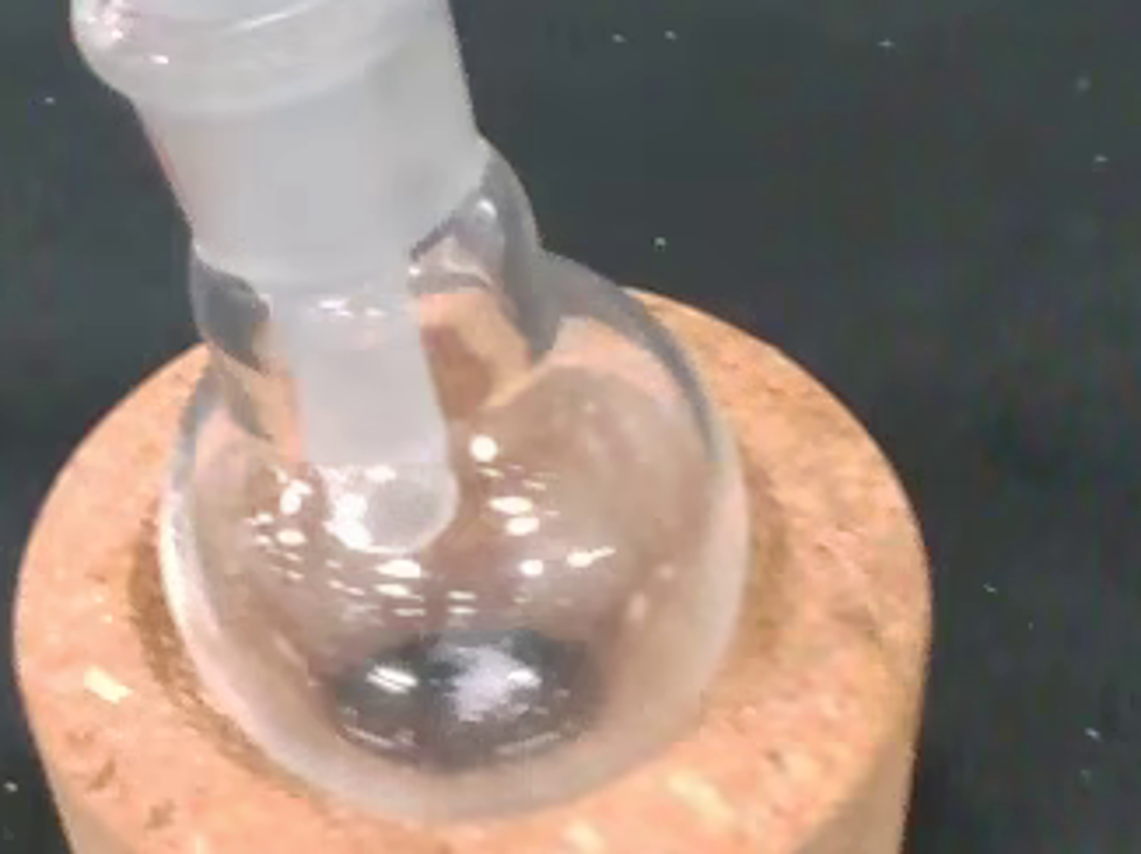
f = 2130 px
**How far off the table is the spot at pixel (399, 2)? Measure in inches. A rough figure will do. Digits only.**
4

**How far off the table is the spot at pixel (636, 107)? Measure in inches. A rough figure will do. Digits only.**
0

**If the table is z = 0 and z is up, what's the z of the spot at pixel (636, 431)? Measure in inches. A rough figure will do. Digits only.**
2

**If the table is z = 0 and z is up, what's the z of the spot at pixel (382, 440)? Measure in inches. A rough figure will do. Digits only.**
2

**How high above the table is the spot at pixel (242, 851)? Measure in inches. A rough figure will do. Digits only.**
1

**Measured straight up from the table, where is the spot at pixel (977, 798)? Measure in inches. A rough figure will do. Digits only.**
0

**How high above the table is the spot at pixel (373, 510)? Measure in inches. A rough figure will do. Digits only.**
2

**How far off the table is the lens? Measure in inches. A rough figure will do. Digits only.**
7

